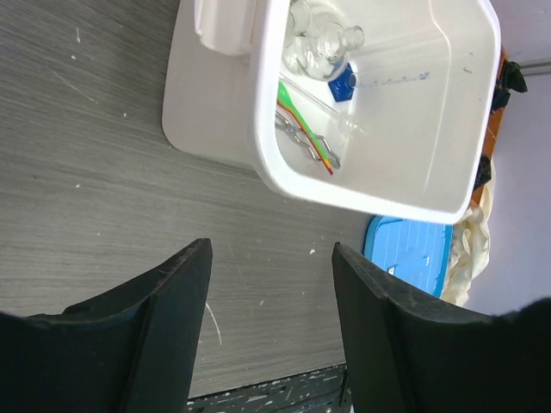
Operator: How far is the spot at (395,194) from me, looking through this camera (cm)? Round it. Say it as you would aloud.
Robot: forty-three centimetres
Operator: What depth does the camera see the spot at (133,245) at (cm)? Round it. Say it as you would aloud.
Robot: thirty-two centimetres
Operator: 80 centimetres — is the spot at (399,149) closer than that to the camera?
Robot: yes
